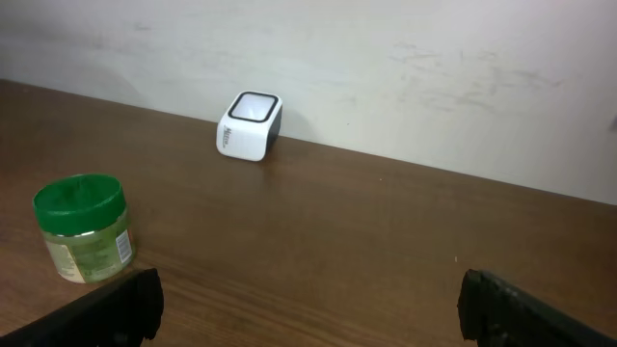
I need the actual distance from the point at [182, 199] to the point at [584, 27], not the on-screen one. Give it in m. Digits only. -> 0.632
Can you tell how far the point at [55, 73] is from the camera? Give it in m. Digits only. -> 0.753
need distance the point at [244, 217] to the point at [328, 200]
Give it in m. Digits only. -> 0.127
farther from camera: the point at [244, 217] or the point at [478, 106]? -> point at [478, 106]
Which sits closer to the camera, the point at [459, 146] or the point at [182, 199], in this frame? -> point at [182, 199]
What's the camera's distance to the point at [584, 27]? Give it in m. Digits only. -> 0.458
